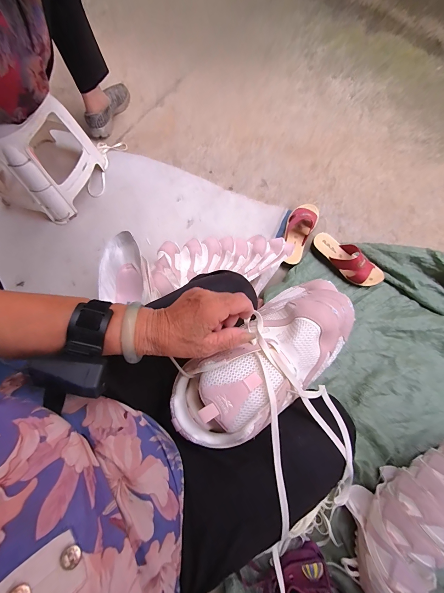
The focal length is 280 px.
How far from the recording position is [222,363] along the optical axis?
0.320 metres

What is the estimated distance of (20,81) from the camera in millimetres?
557

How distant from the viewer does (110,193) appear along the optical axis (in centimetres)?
93.4

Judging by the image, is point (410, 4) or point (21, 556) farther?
point (410, 4)

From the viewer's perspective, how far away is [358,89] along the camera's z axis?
1102 mm

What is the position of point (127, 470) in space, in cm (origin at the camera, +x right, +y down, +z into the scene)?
(-9.8, 17.8, 27.5)

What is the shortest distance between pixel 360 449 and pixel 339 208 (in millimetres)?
714

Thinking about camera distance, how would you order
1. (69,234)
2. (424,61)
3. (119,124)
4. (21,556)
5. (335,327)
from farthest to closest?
(424,61), (119,124), (69,234), (335,327), (21,556)

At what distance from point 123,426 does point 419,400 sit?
0.780m

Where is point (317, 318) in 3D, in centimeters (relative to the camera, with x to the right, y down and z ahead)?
(11.7, 2.7, 34.4)

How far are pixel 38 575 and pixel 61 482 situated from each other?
49 millimetres

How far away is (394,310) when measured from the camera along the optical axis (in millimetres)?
823

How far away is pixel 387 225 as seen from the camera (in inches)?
36.00

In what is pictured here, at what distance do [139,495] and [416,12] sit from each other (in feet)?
6.234

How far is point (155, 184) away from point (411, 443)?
106.6 centimetres

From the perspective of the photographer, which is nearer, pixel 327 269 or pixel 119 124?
pixel 327 269

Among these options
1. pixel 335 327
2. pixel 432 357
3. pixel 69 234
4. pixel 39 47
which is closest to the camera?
pixel 335 327

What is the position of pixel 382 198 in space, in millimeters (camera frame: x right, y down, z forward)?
(528, -323, 944)

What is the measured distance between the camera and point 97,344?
27.6cm

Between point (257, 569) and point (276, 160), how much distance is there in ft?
3.810

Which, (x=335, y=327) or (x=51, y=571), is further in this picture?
(x=335, y=327)

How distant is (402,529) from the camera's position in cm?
56.4

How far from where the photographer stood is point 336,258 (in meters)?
0.850
